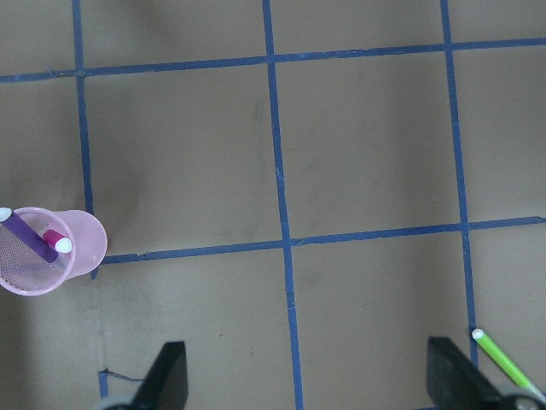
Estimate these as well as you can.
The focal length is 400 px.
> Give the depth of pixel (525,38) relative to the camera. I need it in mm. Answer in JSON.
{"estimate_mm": 534}
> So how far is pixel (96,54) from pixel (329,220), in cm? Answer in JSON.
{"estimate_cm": 36.7}
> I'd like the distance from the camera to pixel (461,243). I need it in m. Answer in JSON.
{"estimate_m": 0.529}
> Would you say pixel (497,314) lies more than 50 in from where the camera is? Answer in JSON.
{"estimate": false}
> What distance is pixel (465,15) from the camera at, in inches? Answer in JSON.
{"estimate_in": 20.9}
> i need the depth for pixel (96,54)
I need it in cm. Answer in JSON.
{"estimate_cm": 50.4}
